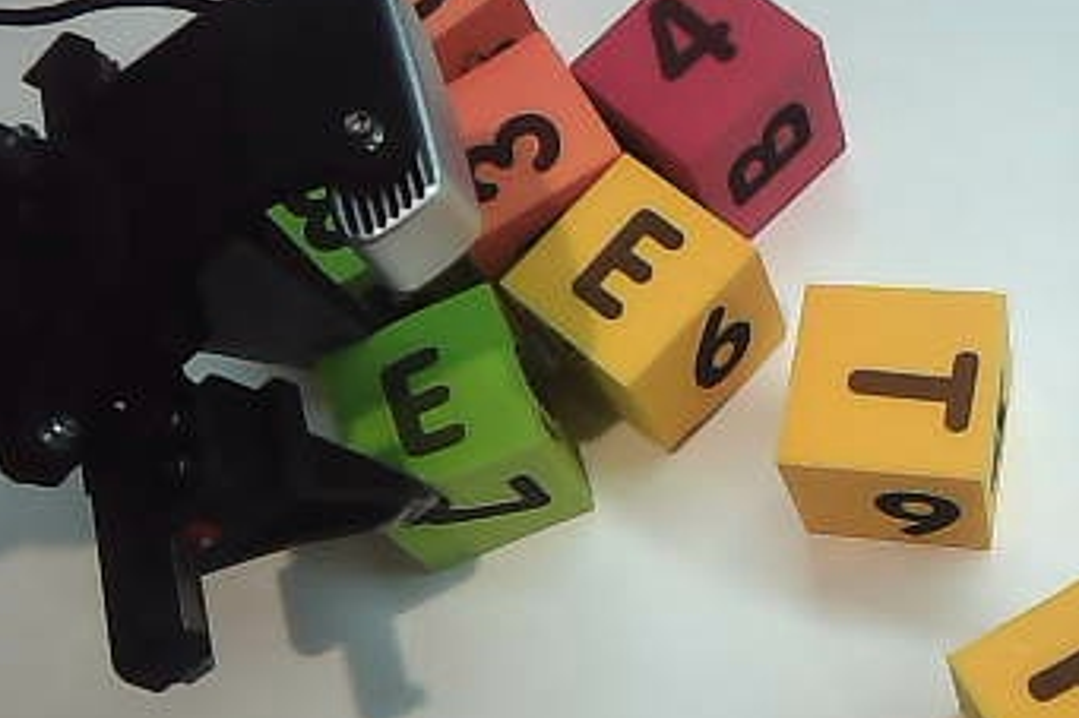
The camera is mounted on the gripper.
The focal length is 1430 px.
- Keeping the green D-and-E cube located at (428, 396) where it is, which way must the red block located at (710, 80) be moved to reach it, right or left?
- left
- Is the red block located at (710, 80) thinner than 14 centimetres across?
- yes
